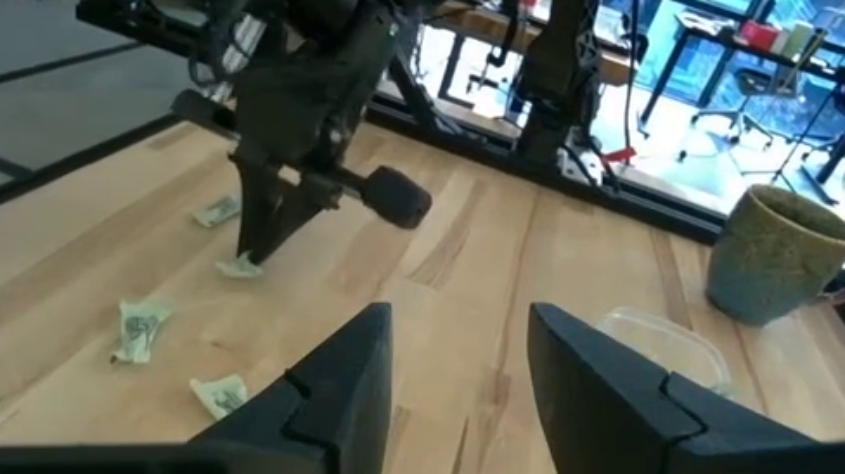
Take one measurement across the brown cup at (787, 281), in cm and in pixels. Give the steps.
Physical size: about 12.0 cm
Edges: (767, 322), (824, 208)
Size in pixels = sqrt((824 - 767)^2 + (322 - 208)^2) = 127 px
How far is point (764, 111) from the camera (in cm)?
388.1
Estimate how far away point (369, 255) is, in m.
0.47
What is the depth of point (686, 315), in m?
0.52
